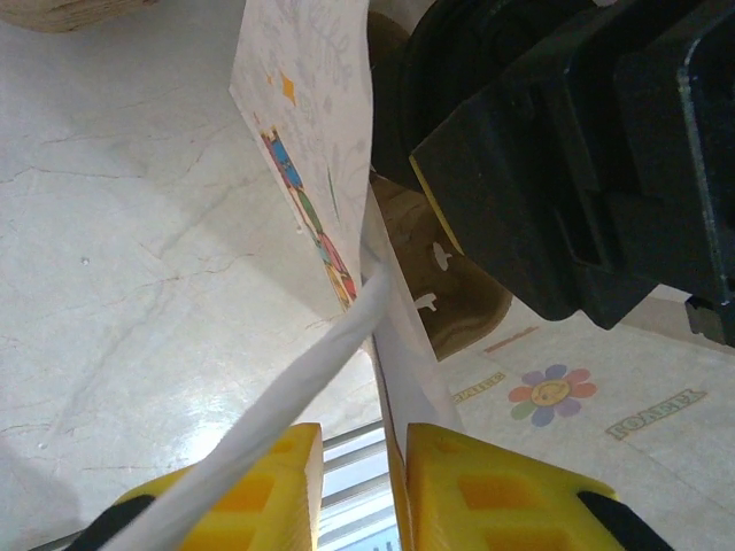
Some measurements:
How far is the spot at pixel (x=213, y=66) from me, looking through this camera in inches? No need to be exact.
Answer:
11
checking depth order, the spot at pixel (x=115, y=46) or the spot at pixel (x=355, y=501) nearer the camera?
Answer:
spot at pixel (x=115, y=46)
Camera-to-spot at pixel (x=185, y=341) range in inches? No need to be exact.
Answer:
12
I'd like the distance from the camera to the spot at pixel (x=163, y=51). Use inches. No need to be exact.
Answer:
11
Does the spot at pixel (x=26, y=202) lie farther from the camera than the spot at pixel (x=613, y=130)? (Y/N)
Answer:
Y
